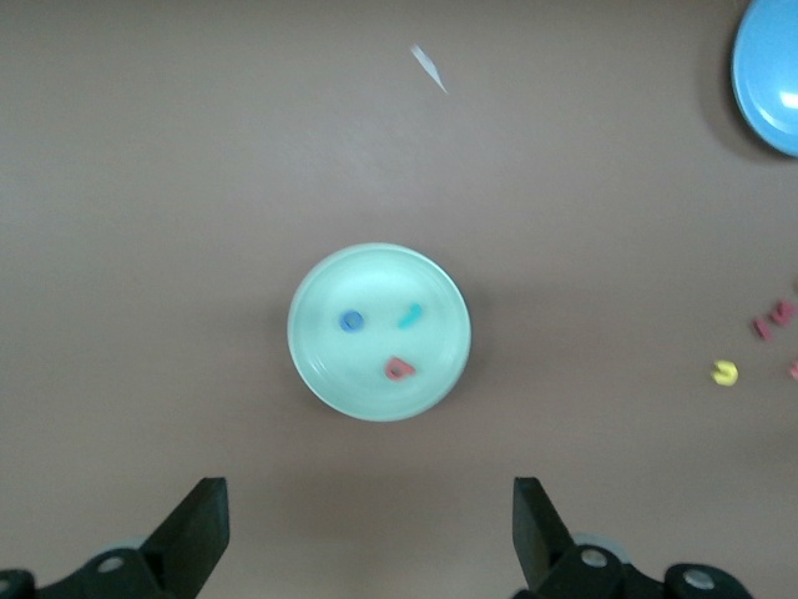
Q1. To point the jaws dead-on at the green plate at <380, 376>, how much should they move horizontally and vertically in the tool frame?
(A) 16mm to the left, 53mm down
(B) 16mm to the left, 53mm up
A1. (A)

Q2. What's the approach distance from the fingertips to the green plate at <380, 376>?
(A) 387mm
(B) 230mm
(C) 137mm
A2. (A)

